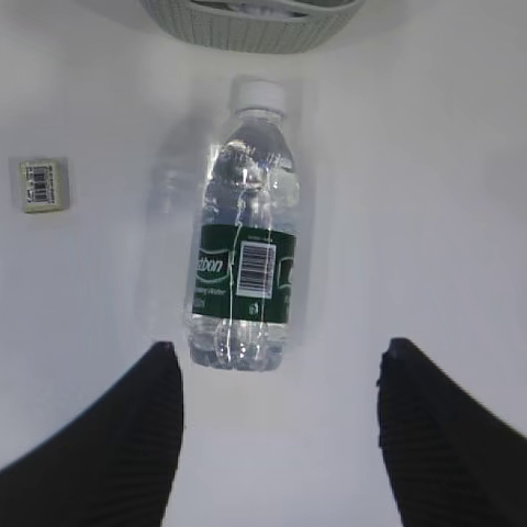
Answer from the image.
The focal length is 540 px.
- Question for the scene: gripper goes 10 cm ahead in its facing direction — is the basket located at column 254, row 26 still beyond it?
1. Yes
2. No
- 1. Yes
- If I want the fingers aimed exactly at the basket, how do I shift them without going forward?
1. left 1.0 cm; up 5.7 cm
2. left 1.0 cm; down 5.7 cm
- 1. left 1.0 cm; up 5.7 cm
